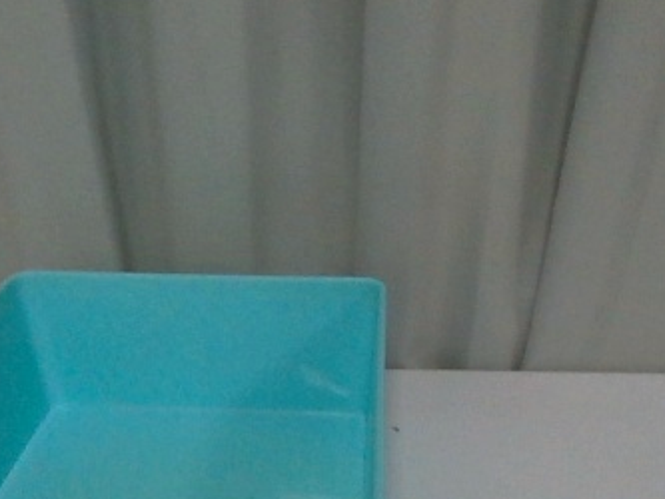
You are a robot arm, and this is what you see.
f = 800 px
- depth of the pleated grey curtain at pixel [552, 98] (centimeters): 51.1
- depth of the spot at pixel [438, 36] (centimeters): 48.5
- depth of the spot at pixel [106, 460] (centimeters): 49.9
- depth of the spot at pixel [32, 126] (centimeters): 51.2
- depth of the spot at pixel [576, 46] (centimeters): 49.9
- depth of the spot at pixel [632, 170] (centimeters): 51.2
